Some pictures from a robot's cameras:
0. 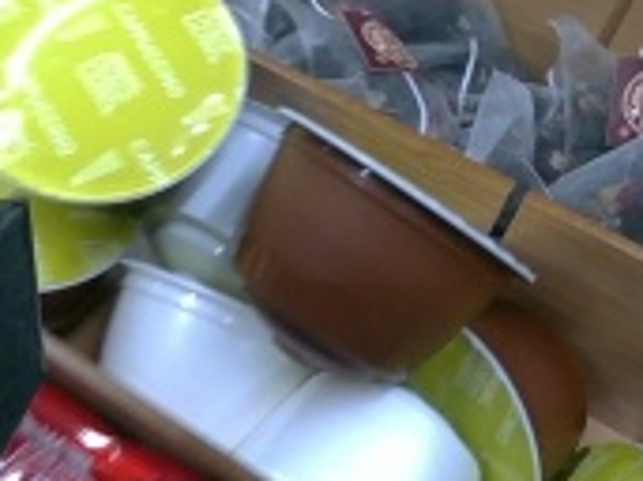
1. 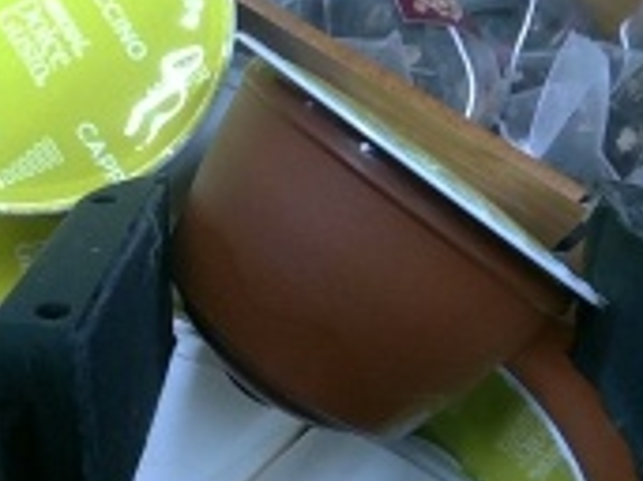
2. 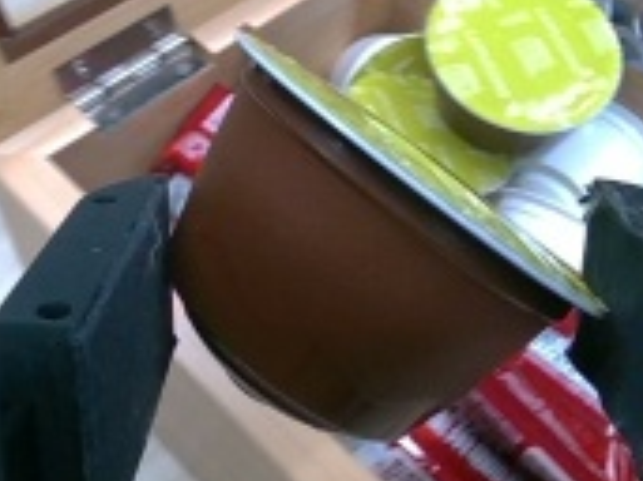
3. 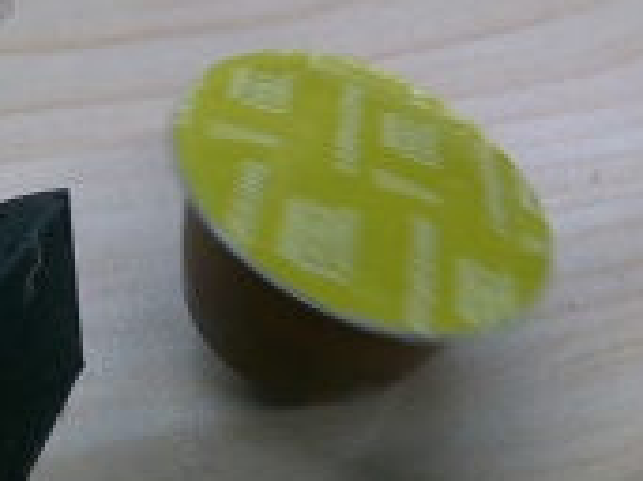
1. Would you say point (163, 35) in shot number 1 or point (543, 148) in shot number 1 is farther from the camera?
Point (543, 148) in shot number 1
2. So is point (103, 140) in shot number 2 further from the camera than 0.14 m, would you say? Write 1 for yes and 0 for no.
1
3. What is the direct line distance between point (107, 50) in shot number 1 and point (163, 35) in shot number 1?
0.008 m
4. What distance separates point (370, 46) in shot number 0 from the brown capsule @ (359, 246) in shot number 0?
0.067 m
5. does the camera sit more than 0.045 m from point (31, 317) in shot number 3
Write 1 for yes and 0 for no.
1
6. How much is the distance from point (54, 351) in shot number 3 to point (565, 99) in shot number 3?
0.112 m
